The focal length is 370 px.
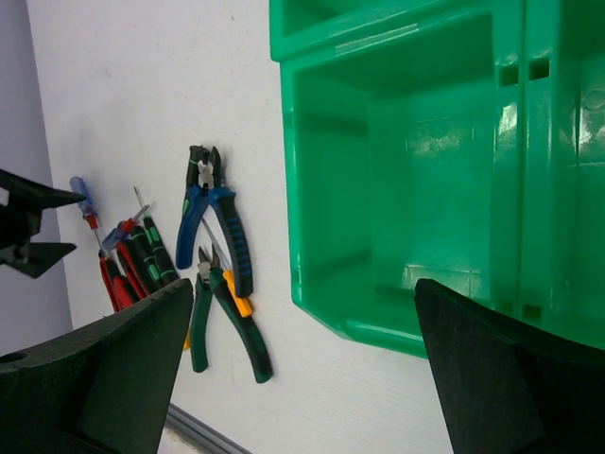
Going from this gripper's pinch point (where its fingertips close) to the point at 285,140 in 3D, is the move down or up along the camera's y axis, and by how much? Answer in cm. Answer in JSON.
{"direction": "up", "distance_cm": 7.3}

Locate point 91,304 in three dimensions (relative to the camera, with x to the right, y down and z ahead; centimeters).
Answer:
(-38.4, 13.3, 65.6)

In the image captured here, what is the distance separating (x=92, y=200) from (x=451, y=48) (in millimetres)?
592

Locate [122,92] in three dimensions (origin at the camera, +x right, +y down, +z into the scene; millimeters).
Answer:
(-243, -181, 485)

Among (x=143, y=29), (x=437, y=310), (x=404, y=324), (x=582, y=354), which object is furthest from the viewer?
(x=143, y=29)

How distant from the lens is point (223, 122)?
36.0cm

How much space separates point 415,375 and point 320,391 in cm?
9.6

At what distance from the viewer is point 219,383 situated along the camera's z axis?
1.381ft

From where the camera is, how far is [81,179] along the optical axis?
604 millimetres

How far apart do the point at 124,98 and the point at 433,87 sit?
419mm

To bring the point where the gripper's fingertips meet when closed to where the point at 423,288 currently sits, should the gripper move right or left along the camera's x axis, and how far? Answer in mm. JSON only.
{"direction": "right", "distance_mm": 46}

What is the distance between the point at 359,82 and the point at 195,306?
29.9 cm

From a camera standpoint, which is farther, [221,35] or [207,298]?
[207,298]

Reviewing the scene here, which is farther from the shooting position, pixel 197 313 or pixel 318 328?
pixel 197 313

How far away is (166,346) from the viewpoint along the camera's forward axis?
0.121m

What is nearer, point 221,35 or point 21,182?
point 221,35

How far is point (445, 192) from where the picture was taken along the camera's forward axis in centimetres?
22.8

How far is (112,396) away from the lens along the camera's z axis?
8.8 cm

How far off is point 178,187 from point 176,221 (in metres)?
0.041

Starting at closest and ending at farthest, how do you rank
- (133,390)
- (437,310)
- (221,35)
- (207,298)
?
1. (133,390)
2. (437,310)
3. (221,35)
4. (207,298)

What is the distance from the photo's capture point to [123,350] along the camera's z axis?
3.66 inches

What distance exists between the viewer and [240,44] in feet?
1.090

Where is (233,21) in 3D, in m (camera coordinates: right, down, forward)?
(-0.067, -0.189, 0.335)

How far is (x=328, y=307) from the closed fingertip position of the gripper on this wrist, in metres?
0.088

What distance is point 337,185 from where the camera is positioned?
0.231 m

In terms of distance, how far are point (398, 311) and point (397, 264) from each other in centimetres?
3.4

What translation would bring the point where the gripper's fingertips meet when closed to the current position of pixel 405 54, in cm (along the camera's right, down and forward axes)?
(4.9, -10.6, 2.7)
